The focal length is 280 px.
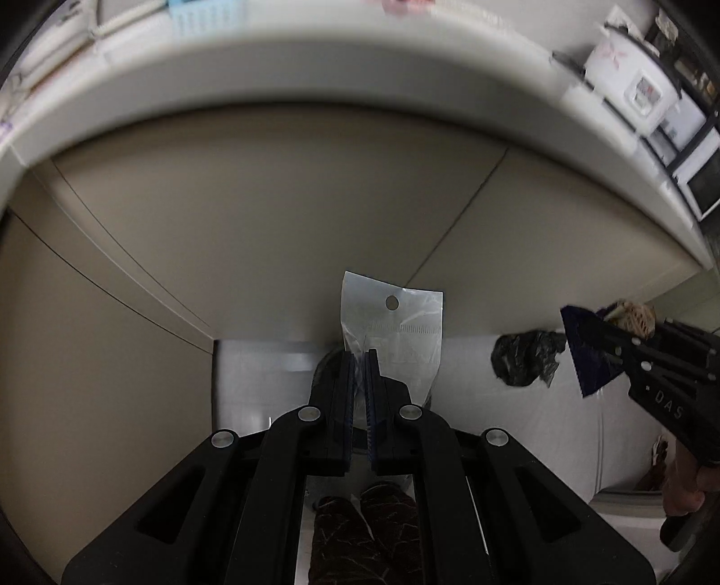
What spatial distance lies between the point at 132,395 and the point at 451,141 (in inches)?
20.19

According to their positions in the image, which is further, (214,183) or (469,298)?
(469,298)

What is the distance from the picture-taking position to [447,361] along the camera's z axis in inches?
35.15

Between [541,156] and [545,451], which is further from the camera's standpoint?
[545,451]

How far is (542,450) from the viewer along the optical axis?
0.81 metres

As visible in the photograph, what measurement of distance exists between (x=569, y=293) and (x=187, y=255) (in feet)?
2.32

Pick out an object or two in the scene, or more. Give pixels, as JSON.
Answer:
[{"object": "clear bag", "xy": [396, 324]}]

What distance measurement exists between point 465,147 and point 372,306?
5.18 inches

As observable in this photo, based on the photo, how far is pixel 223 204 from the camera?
0.21m

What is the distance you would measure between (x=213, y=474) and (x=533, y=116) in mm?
215

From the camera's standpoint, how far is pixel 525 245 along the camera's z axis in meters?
0.30

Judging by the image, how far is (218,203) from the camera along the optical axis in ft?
0.67

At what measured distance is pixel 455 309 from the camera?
21.46 inches

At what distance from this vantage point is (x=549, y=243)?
11.32 inches

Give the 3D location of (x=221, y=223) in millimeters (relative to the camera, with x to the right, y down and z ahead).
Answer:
(-129, -68, 234)

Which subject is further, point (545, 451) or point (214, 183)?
point (545, 451)

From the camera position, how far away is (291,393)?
78.3cm

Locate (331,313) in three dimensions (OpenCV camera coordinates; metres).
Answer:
(-0.049, 0.034, 0.523)
